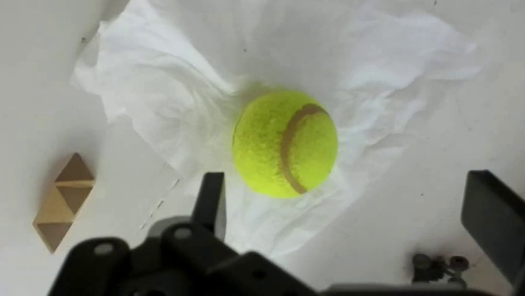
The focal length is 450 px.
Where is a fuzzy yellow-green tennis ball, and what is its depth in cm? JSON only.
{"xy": [286, 142], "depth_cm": 24.3}
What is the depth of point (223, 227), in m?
0.149
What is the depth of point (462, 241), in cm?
33.2
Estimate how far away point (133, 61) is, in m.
0.270
